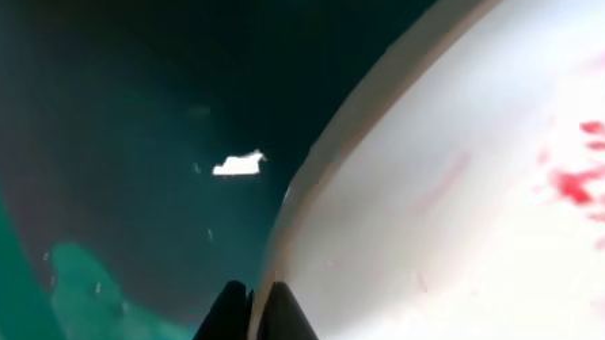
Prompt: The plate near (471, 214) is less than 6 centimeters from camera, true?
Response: No

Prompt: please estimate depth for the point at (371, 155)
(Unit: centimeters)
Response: 9.9 centimeters

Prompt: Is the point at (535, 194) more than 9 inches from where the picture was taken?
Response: No

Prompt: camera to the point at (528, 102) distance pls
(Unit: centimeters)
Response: 10.1 centimeters

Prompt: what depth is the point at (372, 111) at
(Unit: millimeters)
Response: 96 millimeters

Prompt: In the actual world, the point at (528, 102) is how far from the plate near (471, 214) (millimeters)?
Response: 29 millimeters

